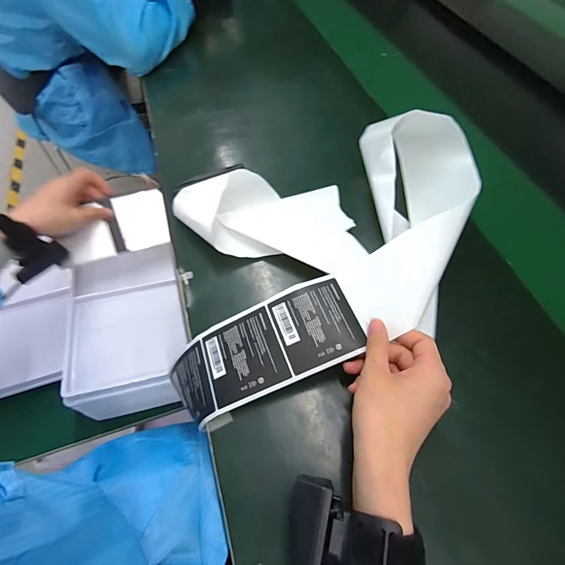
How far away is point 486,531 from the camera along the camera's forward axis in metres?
0.30

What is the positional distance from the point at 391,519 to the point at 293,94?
2.103 feet

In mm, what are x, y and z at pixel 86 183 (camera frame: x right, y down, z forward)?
(-287, -146, 516)

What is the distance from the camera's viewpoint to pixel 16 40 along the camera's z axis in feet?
2.67

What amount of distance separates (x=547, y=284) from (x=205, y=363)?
1.477 feet

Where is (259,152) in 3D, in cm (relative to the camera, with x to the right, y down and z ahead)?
(-3.8, -21.2, 57.1)

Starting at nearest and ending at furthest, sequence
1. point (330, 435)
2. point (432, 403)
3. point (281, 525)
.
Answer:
point (432, 403), point (281, 525), point (330, 435)

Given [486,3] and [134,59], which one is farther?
[486,3]

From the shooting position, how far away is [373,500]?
242 mm

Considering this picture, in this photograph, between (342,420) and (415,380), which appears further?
(342,420)

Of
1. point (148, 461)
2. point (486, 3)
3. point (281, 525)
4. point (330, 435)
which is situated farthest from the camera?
point (486, 3)

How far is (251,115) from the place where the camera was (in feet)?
2.05

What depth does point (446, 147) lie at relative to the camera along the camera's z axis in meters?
0.48

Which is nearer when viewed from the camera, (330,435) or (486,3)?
(330,435)

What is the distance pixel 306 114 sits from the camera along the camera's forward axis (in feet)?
1.97

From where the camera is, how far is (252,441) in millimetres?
336

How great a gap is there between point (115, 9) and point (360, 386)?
0.77 metres

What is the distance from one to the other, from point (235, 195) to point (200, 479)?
0.34 meters

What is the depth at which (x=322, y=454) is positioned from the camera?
32.6cm

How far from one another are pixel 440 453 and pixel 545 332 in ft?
0.58

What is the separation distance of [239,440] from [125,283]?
35.7 cm

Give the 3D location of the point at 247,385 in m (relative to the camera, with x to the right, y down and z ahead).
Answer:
(-0.034, 0.099, 0.341)

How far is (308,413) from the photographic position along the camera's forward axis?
1.136ft
